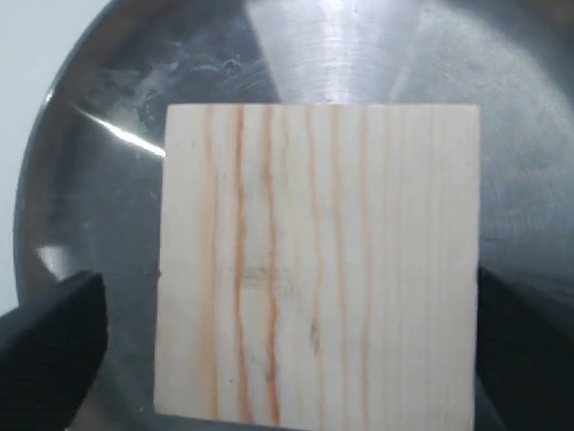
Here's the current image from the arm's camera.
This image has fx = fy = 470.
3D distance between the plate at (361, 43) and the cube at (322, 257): 4 inches
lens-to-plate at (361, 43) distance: 8 inches
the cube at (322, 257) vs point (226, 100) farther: point (226, 100)
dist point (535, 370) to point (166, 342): 3 inches
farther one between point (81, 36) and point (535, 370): point (81, 36)
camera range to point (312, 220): 5 inches
